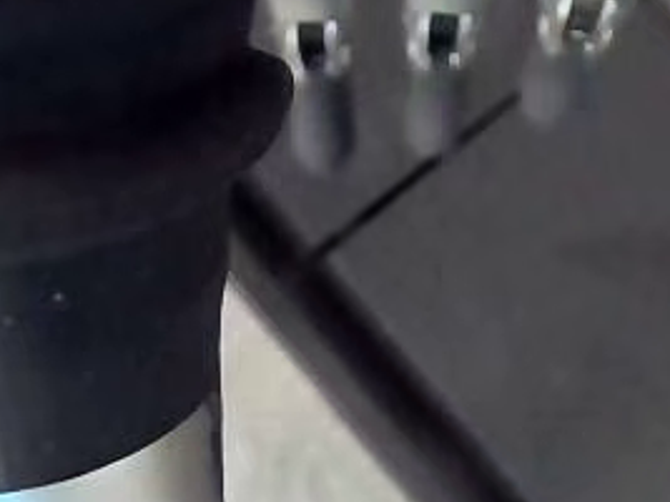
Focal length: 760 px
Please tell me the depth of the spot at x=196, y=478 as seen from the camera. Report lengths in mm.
78 millimeters.
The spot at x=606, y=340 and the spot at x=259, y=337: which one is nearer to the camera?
The spot at x=259, y=337.
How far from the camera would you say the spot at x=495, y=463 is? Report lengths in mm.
300 millimeters.
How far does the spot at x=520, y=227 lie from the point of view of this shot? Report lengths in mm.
347 millimeters.
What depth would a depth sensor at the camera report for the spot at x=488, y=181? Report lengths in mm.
347 millimeters.
